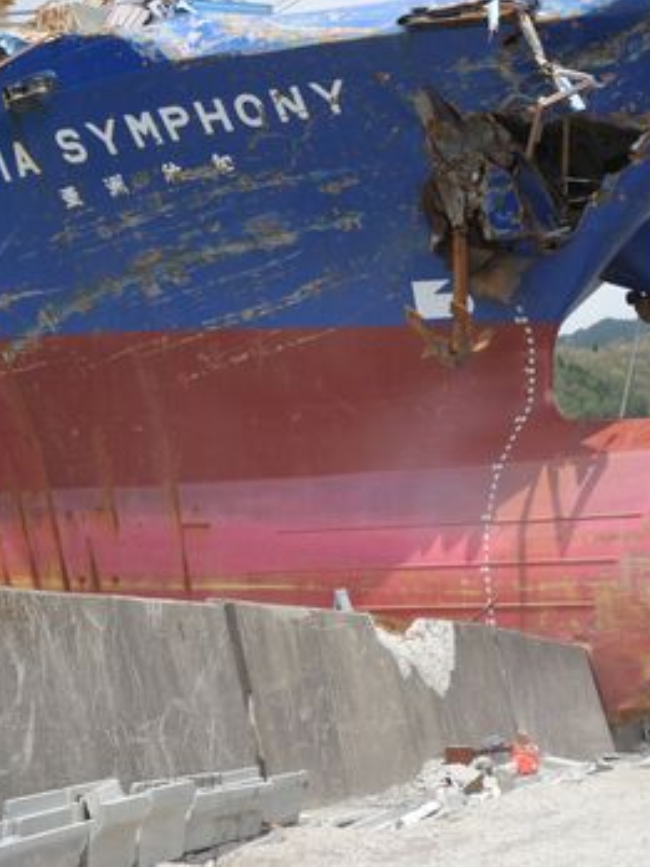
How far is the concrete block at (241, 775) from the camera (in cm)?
871.9
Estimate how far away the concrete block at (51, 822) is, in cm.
653.5
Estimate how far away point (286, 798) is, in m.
9.11
